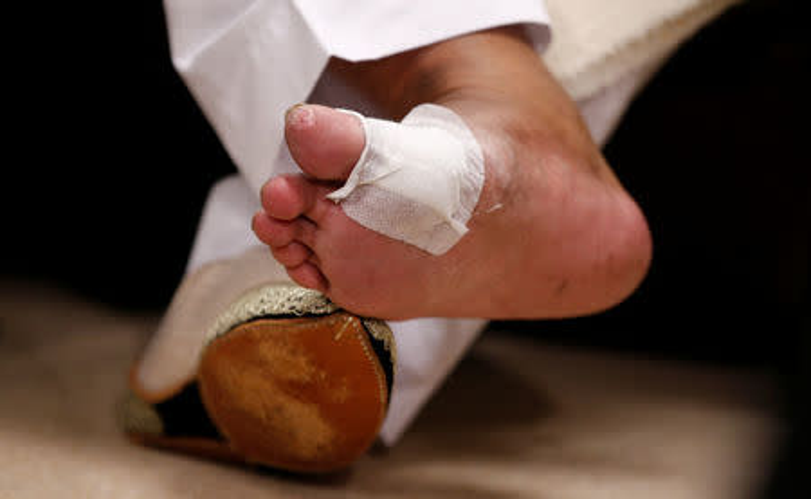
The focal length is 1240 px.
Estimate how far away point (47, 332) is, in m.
0.992
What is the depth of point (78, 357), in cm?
96.4
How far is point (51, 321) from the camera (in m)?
1.013
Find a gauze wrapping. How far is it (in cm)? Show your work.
Pixel: (415, 179)
Edges: (370, 227), (465, 125)
Apparent span = √((465 − 370)² + (227 − 125)²) = 139 px
Real span ≈ 7.7 cm
Depth = focal length × real span / apparent span = 1240 × 7.7 / 139 = 68.7 cm
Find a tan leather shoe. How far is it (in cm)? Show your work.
Pixel: (278, 386)
Edges: (123, 426), (393, 357)
Apparent span = √((393 − 123)² + (426 − 357)²) = 279 px
Real span ≈ 17.3 cm
Depth = focal length × real span / apparent span = 1240 × 17.3 / 279 = 76.9 cm
